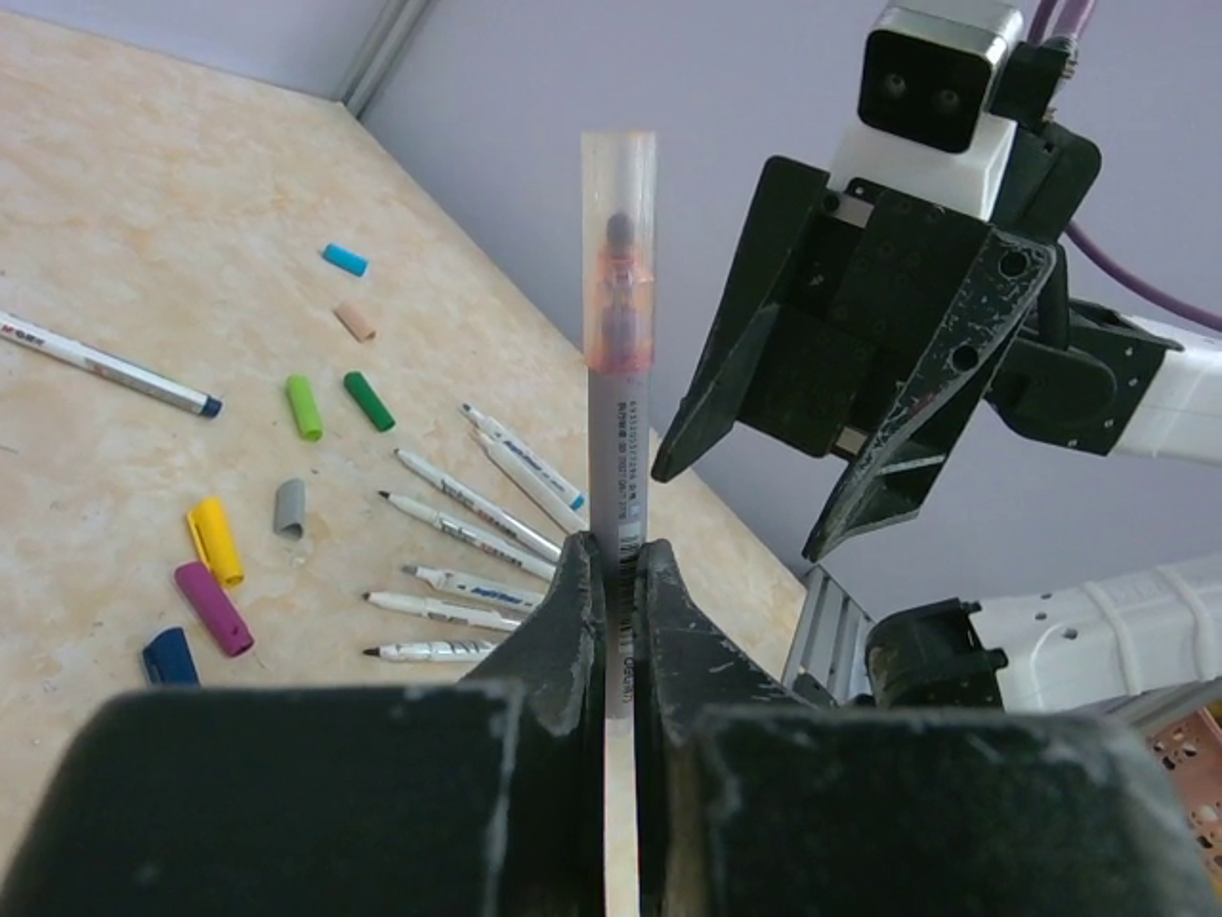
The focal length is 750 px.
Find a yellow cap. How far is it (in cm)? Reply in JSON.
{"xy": [205, 520], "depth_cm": 32.0}
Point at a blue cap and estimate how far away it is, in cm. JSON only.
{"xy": [167, 658], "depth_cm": 26.9}
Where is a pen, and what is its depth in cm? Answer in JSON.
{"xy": [506, 524], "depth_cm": 46.9}
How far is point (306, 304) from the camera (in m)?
0.495
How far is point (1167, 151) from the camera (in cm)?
59.0
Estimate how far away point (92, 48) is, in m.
0.531
